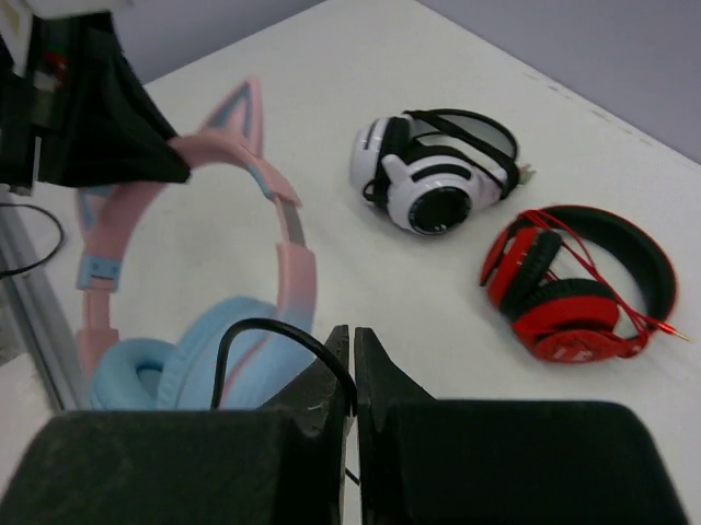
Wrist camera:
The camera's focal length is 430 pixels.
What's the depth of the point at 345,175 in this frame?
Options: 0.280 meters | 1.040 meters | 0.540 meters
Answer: 0.540 meters
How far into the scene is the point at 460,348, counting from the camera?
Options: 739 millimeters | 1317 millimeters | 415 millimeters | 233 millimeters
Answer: 415 millimeters
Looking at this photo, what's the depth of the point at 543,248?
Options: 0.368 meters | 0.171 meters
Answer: 0.368 meters
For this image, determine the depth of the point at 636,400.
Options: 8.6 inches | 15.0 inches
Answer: 15.0 inches
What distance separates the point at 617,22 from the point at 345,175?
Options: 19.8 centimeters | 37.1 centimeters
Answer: 37.1 centimeters
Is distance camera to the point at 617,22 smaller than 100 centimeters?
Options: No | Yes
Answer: Yes
